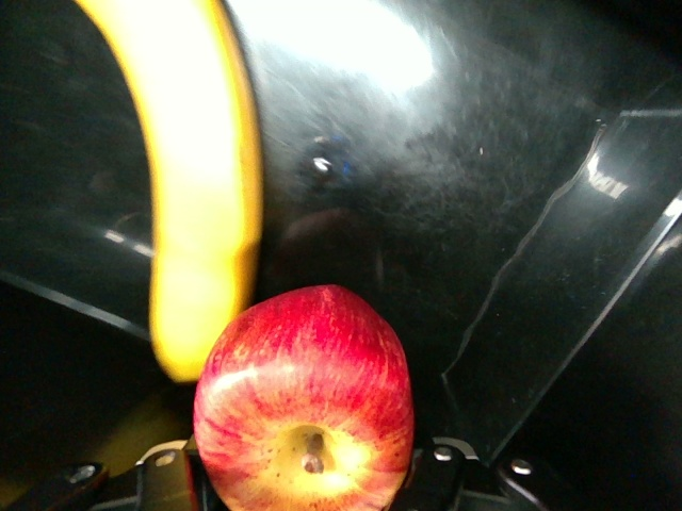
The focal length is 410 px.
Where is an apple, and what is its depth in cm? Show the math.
Pixel: (304, 415)
Edge pixels: (195, 398), (410, 398)
Apparent size = 410 − 195 = 215 px
Actual size ≈ 5.5 cm
Distance = focal length × actual size ÷ apparent size = 410 × 5.5 ÷ 215 = 10.5 cm
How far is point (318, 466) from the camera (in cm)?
10.5
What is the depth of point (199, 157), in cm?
13.9
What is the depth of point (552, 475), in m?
0.102
